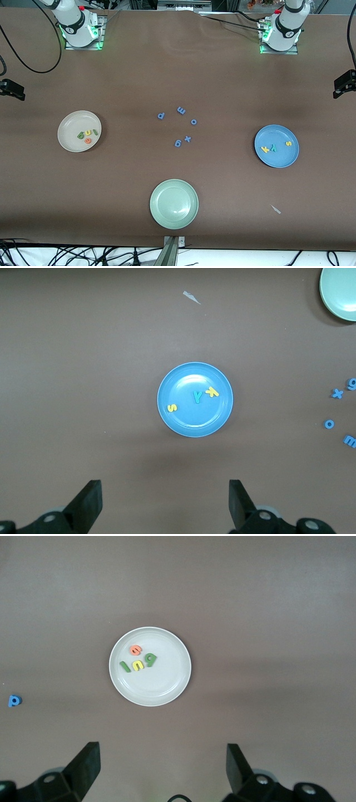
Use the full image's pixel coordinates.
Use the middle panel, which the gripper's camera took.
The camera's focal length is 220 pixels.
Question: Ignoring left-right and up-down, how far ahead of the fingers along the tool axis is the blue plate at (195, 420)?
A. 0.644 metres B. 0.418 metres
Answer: B. 0.418 metres

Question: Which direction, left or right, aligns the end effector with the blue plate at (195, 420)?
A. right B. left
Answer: A. right

